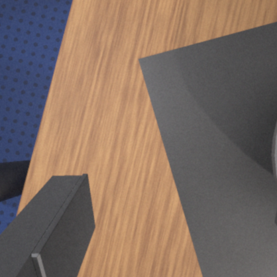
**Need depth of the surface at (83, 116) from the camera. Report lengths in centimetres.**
About 25.2 centimeters.

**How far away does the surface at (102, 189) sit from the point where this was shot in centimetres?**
24.7 centimeters.

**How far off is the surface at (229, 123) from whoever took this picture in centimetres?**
It's 23.9 centimeters away.

